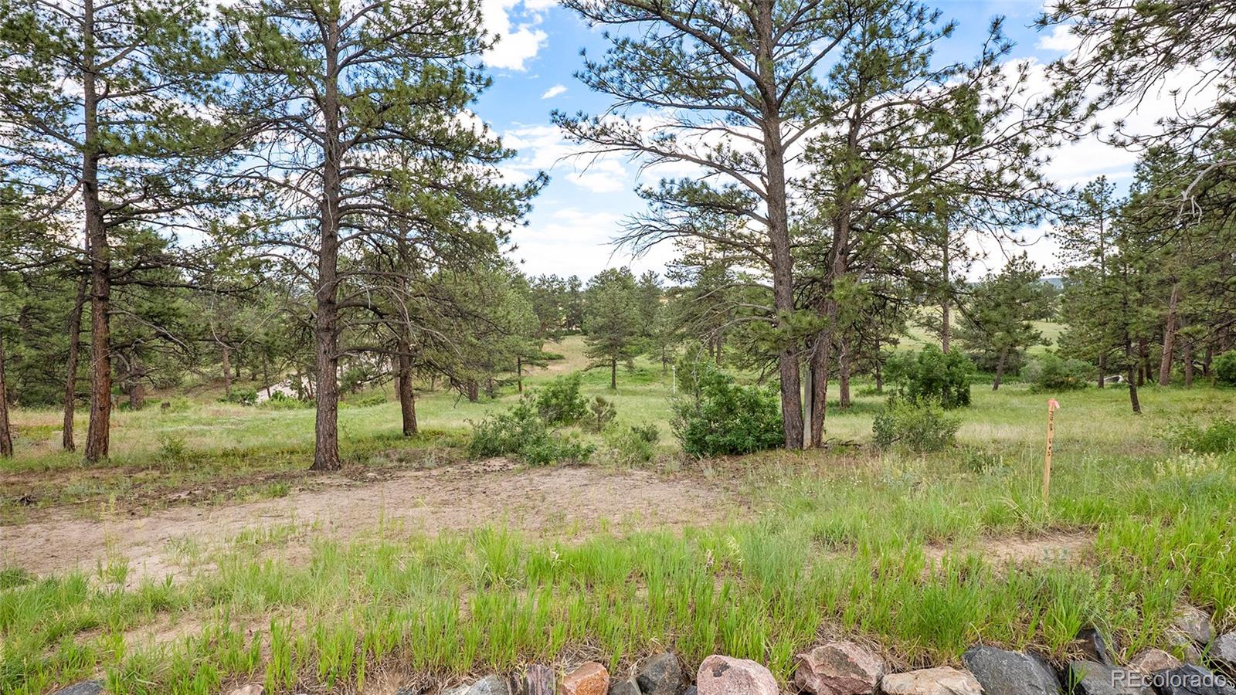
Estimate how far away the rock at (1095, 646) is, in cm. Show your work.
Edge pixels: (1083, 627), (1110, 665)
Real span: about 28.1 cm
Span in the image = sqrt((1110 - 1083)^2 + (665 - 627)^2) = 47 px
Focal length: about 530 px
Depth = focal length * real span / span in the image = 530 * 28.1 / 47 = 316.9 cm
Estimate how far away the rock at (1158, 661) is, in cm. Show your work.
Edge pixels: (1131, 665), (1173, 655)
Real span: about 26.4 cm
Span in the image = sqrt((1173 - 1131)^2 + (665 - 655)^2) = 43 px
Depth = focal length * real span / span in the image = 530 * 26.4 / 43 = 325.4 cm
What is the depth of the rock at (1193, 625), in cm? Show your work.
Edge pixels: (1174, 625), (1211, 625)
Real span: about 23.3 cm
Span in the image = 1211 - 1174 = 37 px
Depth = focal length * real span / span in the image = 530 * 23.3 / 37 = 333.8 cm
